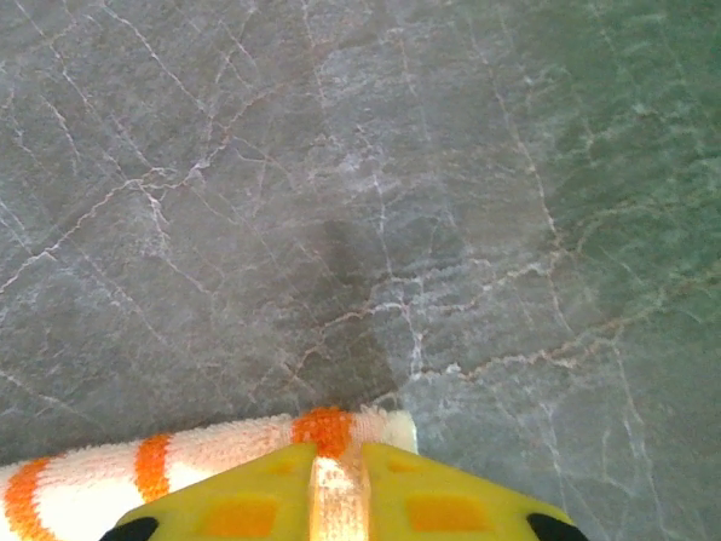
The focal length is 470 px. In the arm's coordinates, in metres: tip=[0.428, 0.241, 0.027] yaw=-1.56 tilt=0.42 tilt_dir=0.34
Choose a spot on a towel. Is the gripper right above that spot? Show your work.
Towel: at (23, 521)
Spot straight below the gripper: (342, 459)
Gap right in the image ≈ -0.070 m
Gap up in the image ≈ -0.016 m
Image right, in the arm's axes = (cos(yaw), sin(yaw)) = (cos(-1.56), sin(-1.56)) = (0.011, -1.000)
Image up, in the arm's axes = (-sin(yaw), cos(yaw)) = (1.000, 0.011)
Move = gap right × image right + gap up × image up = -0.070 × (0.011, -1.000) + (-0.016) × (1.000, 0.011) = (-0.017, 0.070) m
Goal = tip + move = (0.428, 0.241) + (-0.017, 0.070) = (0.411, 0.311) m
Distance to move = √((-0.017)² + 0.070²) = 0.072 m
Lined up (within 0.02 m)? 0.072 ≥ 0.02, so no
